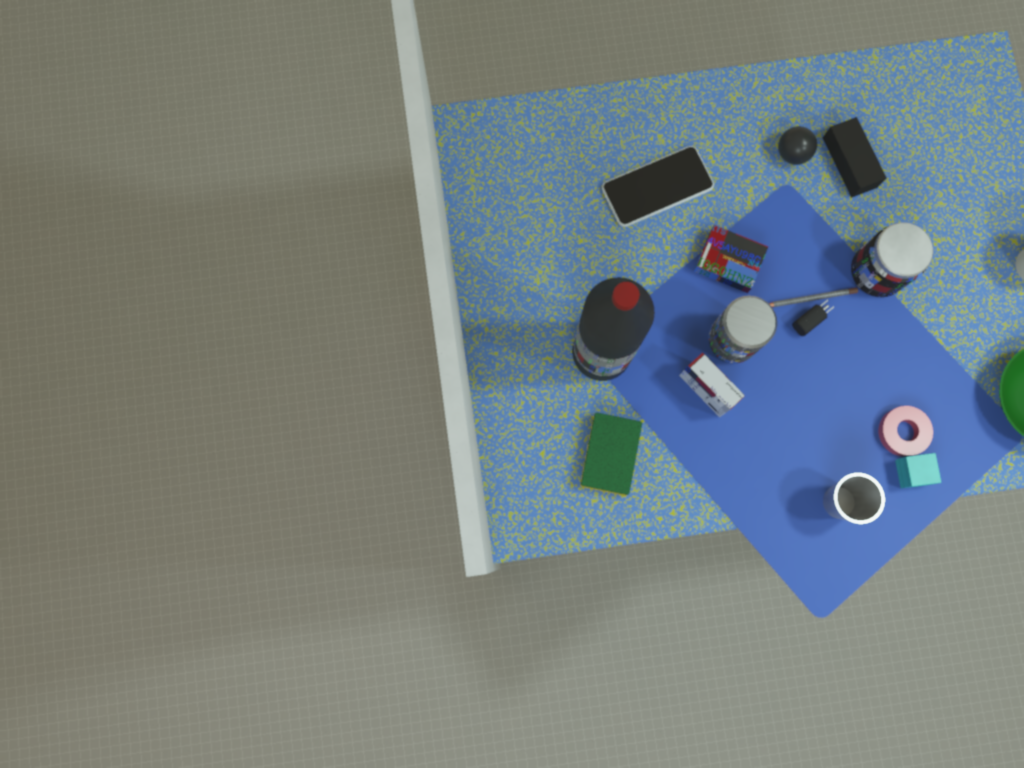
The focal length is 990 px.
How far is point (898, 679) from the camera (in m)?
2.241
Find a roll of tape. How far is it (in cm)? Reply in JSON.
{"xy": [917, 424], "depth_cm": 140.8}
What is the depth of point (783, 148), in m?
1.464
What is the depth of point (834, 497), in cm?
132.6
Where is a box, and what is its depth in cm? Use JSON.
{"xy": [854, 157], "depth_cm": 146.0}
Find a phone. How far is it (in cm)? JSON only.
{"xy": [657, 186], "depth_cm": 148.6}
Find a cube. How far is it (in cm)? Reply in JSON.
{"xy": [918, 470], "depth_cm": 137.4}
